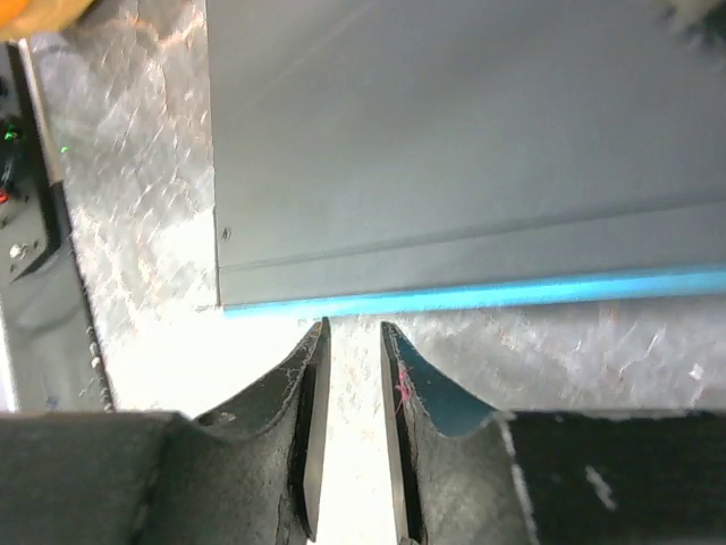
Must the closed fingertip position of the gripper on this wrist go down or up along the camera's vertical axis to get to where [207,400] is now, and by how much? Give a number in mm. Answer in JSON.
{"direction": "down", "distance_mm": 49}

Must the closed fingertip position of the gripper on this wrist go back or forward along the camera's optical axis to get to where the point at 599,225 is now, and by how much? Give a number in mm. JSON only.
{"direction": "back", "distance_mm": 21}

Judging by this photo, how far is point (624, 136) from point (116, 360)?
0.991ft

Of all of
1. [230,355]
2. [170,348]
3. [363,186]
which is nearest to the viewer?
[363,186]

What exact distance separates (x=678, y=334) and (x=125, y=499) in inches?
6.14

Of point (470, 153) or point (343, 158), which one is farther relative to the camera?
point (343, 158)

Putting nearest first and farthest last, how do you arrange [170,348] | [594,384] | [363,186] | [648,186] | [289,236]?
[648,186] → [594,384] → [363,186] → [289,236] → [170,348]

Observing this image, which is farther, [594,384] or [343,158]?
[343,158]

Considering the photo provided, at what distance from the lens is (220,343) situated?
23.8cm

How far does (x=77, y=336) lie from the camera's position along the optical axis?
31.4cm

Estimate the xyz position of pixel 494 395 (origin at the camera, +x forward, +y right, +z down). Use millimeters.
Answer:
(165, 50, 45)

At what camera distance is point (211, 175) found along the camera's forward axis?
245mm

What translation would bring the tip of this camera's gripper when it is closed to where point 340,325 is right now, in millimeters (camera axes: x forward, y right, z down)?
(51, -7, 3)

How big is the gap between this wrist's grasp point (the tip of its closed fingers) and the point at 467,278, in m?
0.04

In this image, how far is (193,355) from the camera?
24.9cm

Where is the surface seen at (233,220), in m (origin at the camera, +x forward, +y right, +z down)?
(0.226, -0.065, -0.027)

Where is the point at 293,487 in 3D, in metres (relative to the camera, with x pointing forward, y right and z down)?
(0.081, -0.012, 0.039)

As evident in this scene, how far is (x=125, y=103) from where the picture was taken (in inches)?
11.52

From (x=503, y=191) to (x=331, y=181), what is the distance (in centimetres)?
7.5

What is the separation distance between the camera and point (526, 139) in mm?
139

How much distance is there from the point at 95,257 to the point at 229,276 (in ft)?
0.47

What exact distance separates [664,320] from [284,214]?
153mm

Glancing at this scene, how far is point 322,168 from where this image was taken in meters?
0.19

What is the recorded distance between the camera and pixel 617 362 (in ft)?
0.47

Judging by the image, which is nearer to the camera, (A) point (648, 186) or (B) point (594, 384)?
(A) point (648, 186)

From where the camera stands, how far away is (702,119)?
114mm
